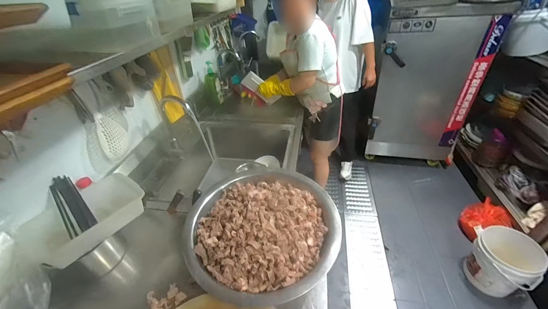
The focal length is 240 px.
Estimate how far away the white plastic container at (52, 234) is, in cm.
70.7
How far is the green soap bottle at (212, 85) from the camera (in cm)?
154.5
